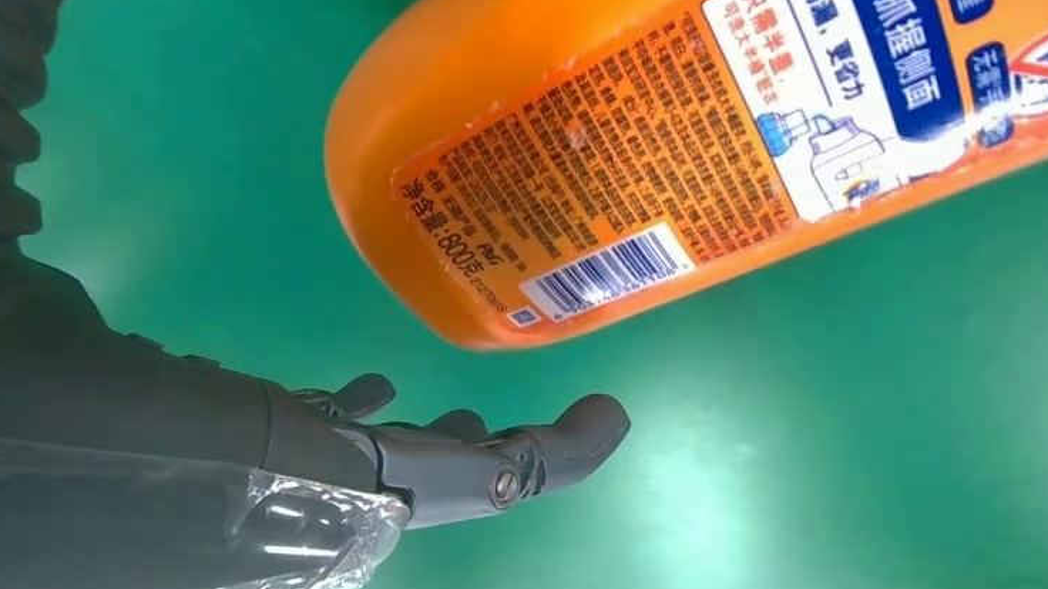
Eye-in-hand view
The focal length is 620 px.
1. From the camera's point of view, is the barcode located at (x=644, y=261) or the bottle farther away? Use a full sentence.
Of the bottle and the barcode located at (x=644, y=261), the more remote from the camera is the barcode.
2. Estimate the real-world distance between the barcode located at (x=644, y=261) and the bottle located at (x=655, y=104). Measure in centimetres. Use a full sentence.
The actual distance between the barcode located at (x=644, y=261) and the bottle located at (x=655, y=104) is close to 3.5 centimetres.
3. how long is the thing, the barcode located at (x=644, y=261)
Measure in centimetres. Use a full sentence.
Taking its longest dimension, the barcode located at (x=644, y=261) measures about 3.4 centimetres.
